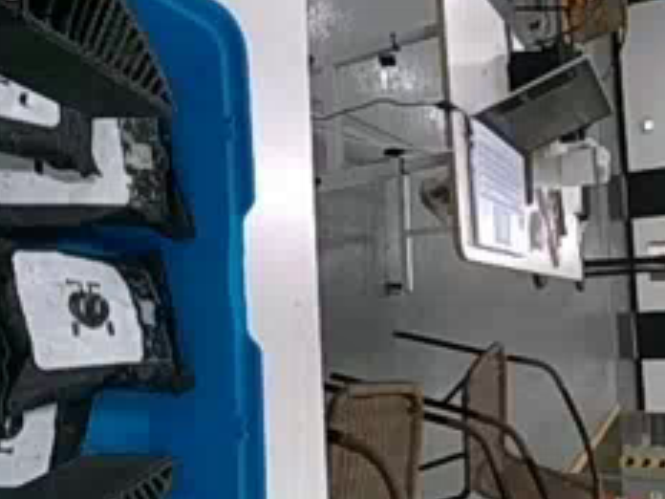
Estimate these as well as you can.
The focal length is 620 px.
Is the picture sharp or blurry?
Somewhat blurry and low resolution
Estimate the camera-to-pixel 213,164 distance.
0.389m.
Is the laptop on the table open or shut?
The laptop is open.
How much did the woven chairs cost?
Can't tell from the photo
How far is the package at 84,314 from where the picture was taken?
0.308m.
